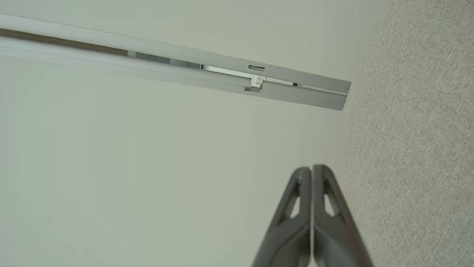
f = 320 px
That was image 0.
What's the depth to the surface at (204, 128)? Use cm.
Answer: Maybe 81.5 centimeters.
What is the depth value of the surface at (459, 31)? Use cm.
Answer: It's 19.4 centimeters away.
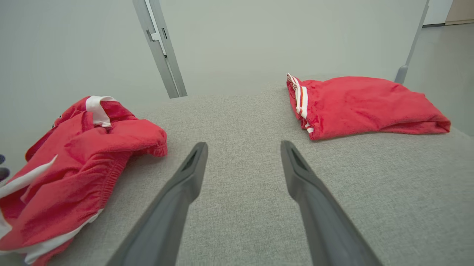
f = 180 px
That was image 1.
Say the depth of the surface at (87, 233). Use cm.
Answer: The camera is 18.3 centimeters from the surface at (87, 233).
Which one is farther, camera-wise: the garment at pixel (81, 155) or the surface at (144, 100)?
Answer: The surface at (144, 100) is further.
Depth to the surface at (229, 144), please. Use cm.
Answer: The camera is 26.3 centimeters from the surface at (229, 144).
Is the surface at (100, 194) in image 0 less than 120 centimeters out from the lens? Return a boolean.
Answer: True
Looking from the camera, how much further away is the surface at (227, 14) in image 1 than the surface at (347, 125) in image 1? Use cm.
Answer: Around 36.4 centimeters, I think.
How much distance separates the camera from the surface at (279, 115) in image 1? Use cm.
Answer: 31.0 centimeters.
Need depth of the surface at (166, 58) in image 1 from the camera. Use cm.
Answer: Somewhere near 67.4 centimeters.
